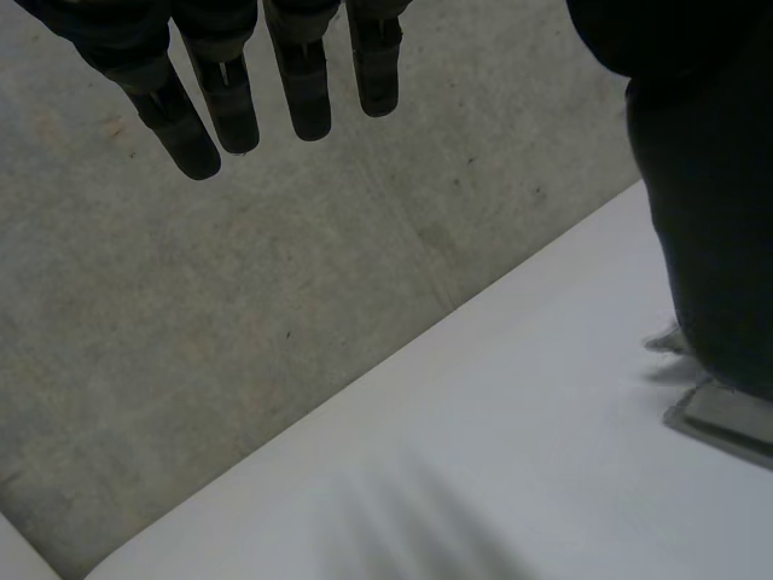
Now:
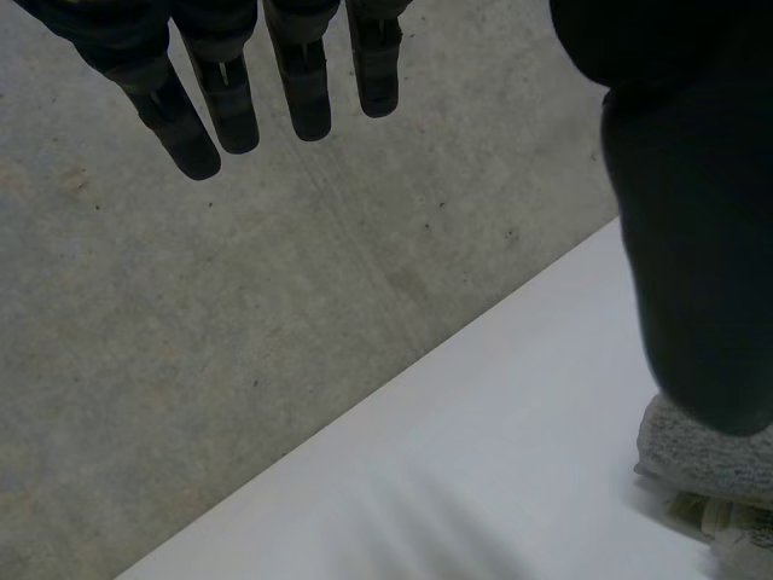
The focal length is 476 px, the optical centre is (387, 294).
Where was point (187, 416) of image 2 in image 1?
[222, 366]
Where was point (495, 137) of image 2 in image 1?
[525, 92]
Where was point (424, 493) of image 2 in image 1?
[472, 429]
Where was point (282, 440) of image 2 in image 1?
[314, 391]
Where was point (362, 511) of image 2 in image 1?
[408, 449]
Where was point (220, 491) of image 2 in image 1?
[254, 440]
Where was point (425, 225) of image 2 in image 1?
[455, 181]
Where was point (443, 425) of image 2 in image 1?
[484, 369]
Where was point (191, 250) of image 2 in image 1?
[225, 200]
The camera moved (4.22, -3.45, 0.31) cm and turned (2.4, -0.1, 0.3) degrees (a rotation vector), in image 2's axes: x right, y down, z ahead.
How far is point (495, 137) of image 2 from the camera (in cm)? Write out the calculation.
In image 1: (525, 92)
Lens distortion: small
Without the rotation = (525, 92) rotated by (-2.4, 0.1, -0.3) degrees = (523, 114)
Shift in x = 523 - 495 = 28 px
Pixels from centre = 523 - 387 = 136 px
Depth = (focal length * move right - pixels from centre * move ahead) / shift = (476 * 4.22 - 136 * 0.31) / 28 = (2008.72 - 42.16) / 28 = 1966.56 / 28 = 70.2 cm
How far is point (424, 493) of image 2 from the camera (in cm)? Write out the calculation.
In image 1: (472, 429)
Lens distortion: small
Without the rotation = (472, 429) rotated by (-2.4, 0.1, -0.3) degrees = (475, 450)
Shift in x = 475 - 424 = 51 px
Pixels from centre = 475 - 387 = 88 px
Depth = (focal length * move right - pixels from centre * move ahead) / shift = (476 * 4.22 - 88 * 0.31) / 51 = (2008.72 - 27.28) / 51 = 1981.44 / 51 = 38.9 cm
